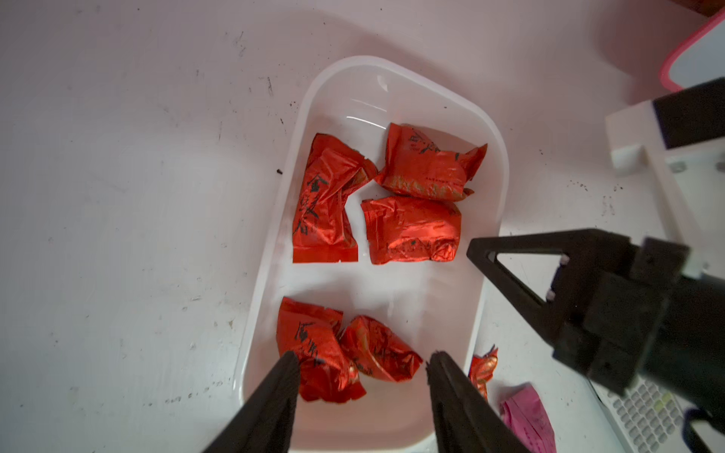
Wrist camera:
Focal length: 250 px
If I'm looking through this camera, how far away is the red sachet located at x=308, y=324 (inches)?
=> 7.8
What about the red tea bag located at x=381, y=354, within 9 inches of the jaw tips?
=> yes
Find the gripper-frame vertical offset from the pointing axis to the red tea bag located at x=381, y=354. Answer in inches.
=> 3.4 down
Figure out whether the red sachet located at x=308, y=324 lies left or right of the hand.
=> left
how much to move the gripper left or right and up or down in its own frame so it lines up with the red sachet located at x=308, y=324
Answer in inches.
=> 1.7 left; 2.7 down
